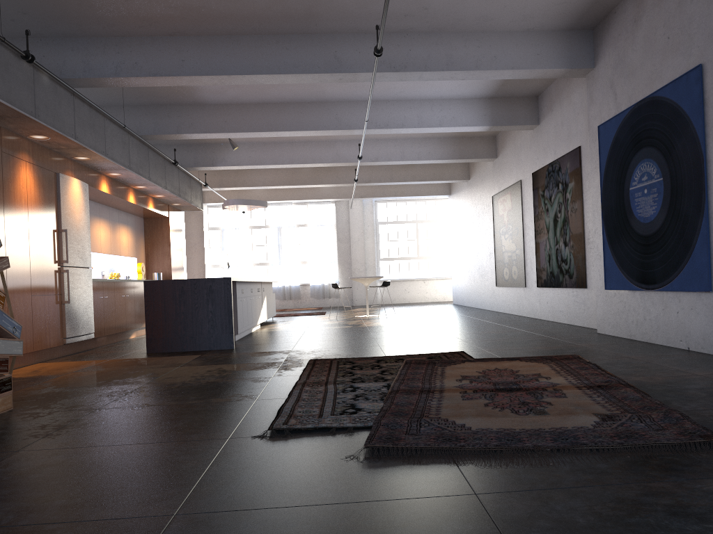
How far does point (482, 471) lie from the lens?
8.41 ft

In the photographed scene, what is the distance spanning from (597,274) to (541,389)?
4.45 m

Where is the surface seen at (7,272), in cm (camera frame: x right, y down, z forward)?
(-416, -9, 683)

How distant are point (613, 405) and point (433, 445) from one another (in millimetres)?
1329

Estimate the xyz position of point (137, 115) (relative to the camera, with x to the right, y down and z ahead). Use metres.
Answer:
(-4.15, -2.80, 10.42)

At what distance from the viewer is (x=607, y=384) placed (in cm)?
421

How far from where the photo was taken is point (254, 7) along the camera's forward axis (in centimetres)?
695

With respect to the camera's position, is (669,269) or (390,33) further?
(390,33)

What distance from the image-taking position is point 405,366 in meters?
5.61

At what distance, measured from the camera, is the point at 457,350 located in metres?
6.97

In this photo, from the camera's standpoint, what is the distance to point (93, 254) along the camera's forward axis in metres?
11.3

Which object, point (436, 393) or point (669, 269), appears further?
point (669, 269)

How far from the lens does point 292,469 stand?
2.71 meters

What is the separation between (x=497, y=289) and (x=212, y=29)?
8.88 metres

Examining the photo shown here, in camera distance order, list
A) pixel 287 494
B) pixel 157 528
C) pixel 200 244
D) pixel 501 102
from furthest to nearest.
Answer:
pixel 200 244 → pixel 501 102 → pixel 287 494 → pixel 157 528

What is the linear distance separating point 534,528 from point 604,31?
23.9ft

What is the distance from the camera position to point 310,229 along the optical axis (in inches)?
864

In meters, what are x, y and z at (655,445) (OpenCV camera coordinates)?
(1.26, 0.76, 2.84)

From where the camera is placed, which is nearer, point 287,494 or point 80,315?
point 287,494

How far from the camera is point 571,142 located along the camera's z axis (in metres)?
9.48

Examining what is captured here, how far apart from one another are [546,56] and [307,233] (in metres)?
14.9

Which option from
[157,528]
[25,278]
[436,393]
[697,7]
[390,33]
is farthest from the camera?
[390,33]

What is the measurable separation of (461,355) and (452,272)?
13.5 metres
